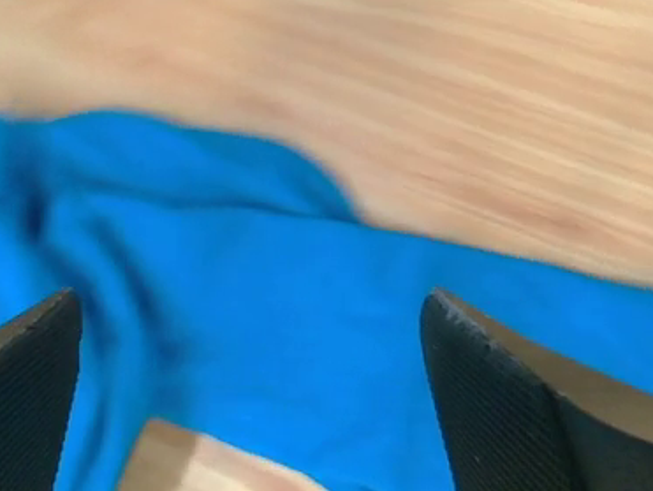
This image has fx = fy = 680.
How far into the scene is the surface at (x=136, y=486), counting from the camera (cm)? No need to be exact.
~36 centimeters
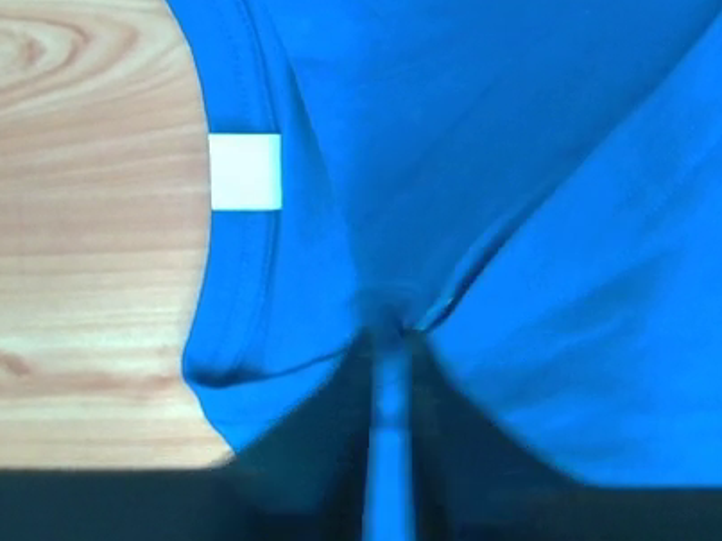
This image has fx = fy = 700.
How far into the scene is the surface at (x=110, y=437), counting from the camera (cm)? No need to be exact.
~27 centimeters
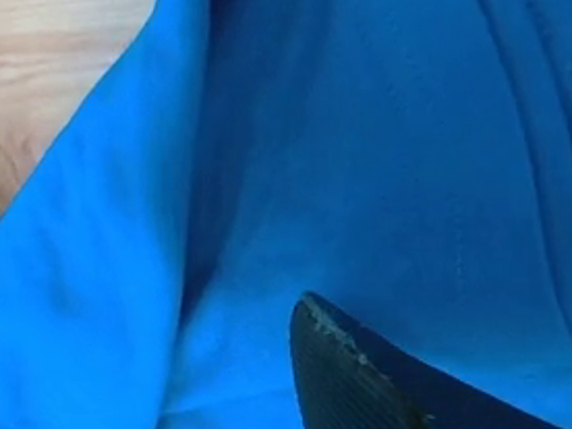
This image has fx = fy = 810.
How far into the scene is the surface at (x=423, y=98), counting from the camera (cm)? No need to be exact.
~15 centimeters
